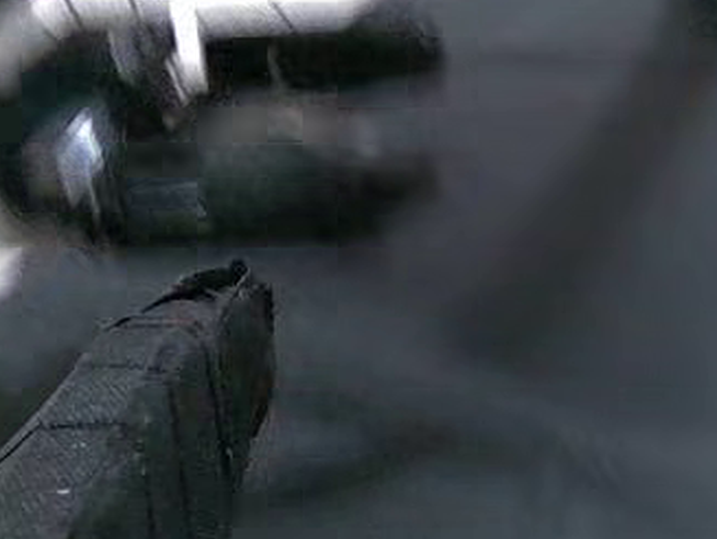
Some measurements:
depth order pixel (x=461, y=505) vs pixel (x=272, y=44) - farther: Pixel (x=272, y=44)
d(pixel (x=334, y=176), pixel (x=461, y=505)): 8 centimeters
distance camera to pixel (x=200, y=71): 26 centimeters
pixel (x=334, y=176) depth estimate: 21 centimeters
